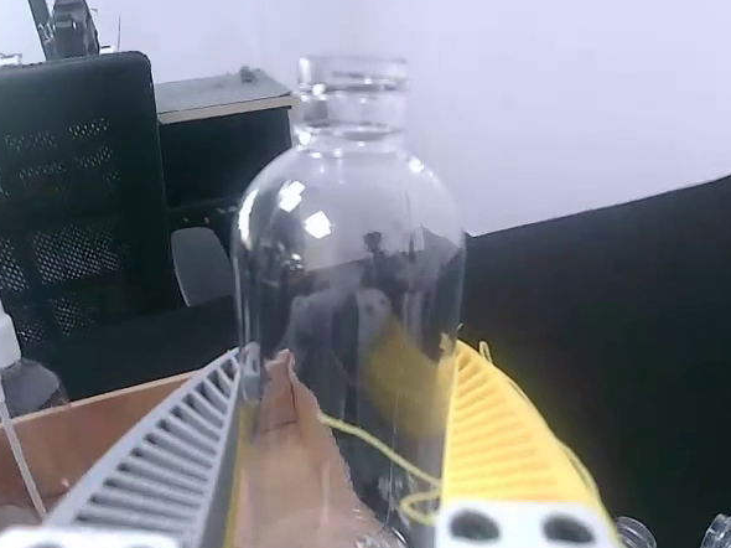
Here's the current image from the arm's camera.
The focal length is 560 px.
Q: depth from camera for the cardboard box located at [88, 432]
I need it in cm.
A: It's 28.7 centimetres away.
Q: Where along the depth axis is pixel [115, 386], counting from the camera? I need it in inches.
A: Roughly 15.8 inches.
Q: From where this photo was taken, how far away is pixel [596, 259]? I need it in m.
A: Close to 0.550 metres.
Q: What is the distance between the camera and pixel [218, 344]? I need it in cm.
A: Roughly 44.2 centimetres from the viewpoint.
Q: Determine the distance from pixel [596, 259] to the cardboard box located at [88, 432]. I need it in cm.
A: Best guess: 45.8 centimetres.
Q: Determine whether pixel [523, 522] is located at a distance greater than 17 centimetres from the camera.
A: no
